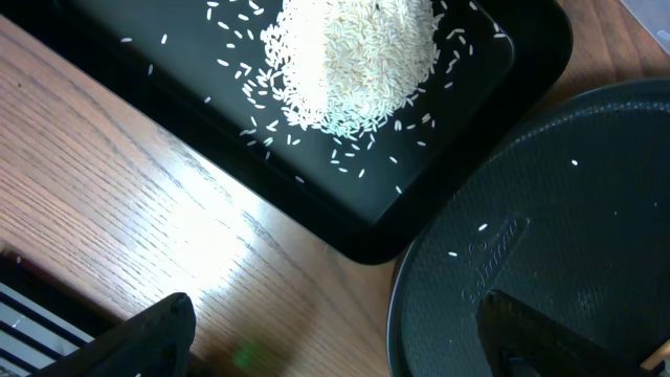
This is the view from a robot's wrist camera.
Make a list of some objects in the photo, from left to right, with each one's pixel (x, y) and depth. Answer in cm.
black tray: [175, 65], 21.1 cm
white rice pile: [345, 67], 21.9 cm
round black pan: [570, 217], 26.4 cm

